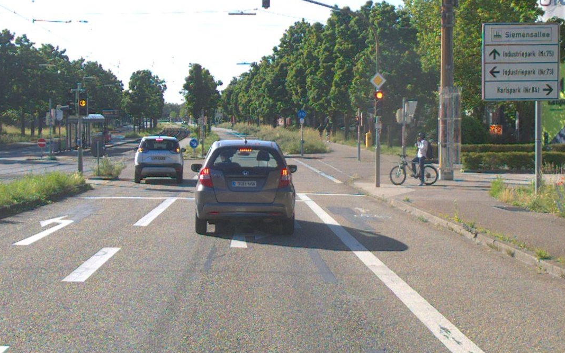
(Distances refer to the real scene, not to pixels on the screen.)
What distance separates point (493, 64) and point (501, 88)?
59cm

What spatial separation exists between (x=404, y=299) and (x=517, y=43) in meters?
13.8

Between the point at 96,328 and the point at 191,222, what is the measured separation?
917 cm

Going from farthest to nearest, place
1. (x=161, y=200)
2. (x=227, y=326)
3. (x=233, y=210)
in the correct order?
(x=161, y=200) > (x=233, y=210) > (x=227, y=326)

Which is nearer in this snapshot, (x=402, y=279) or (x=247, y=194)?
(x=402, y=279)

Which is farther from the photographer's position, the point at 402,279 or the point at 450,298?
the point at 402,279

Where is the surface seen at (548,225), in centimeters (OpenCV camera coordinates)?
(478, 83, 1552)

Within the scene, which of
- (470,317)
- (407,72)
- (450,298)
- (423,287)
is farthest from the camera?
(407,72)

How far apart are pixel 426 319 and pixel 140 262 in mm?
4369

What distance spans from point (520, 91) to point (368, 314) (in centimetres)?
1433

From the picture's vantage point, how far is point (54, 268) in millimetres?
10118

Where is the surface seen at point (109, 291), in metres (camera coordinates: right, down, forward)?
(-1.75, 1.11, 8.66)

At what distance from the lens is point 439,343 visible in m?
6.73

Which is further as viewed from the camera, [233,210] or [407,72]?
[407,72]

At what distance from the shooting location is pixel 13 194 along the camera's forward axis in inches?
724

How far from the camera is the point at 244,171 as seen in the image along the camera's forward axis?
13800 millimetres

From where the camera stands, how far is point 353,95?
64856 mm

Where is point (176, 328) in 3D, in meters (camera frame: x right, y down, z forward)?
(-0.87, 1.18, 7.03)

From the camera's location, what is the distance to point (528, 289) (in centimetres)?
932

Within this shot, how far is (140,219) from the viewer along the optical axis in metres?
16.5

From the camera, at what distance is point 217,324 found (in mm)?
7222

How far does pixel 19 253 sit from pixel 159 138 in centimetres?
1839

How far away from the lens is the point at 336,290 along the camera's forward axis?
885cm
